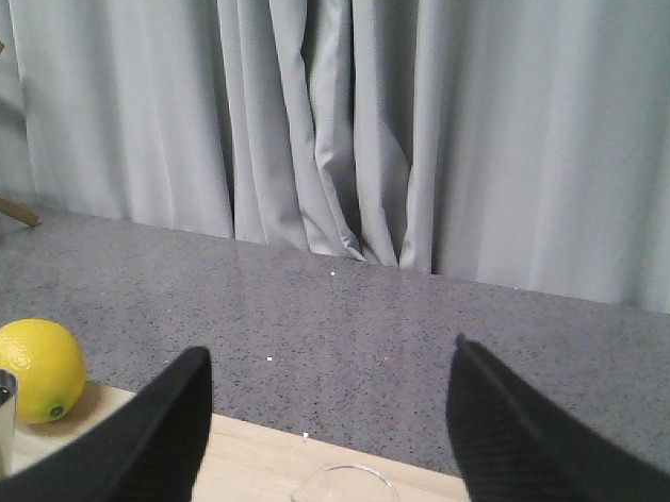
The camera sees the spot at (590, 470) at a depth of 68mm.
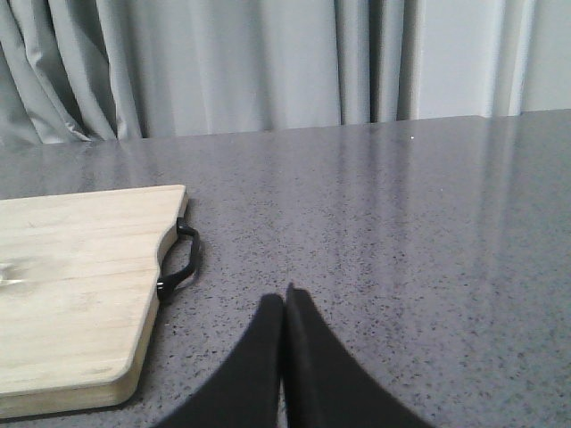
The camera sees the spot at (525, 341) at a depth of 241mm.
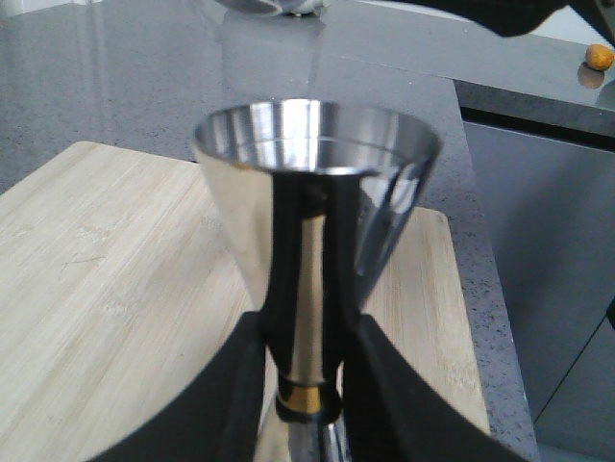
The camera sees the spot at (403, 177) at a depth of 80mm.
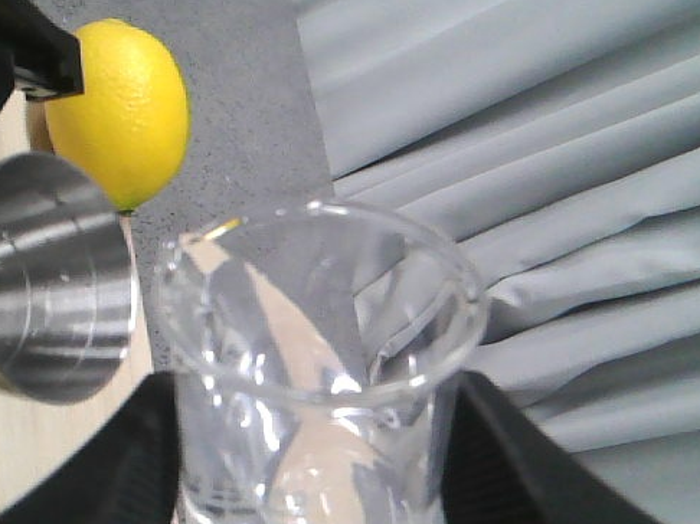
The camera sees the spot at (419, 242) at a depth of 115mm.
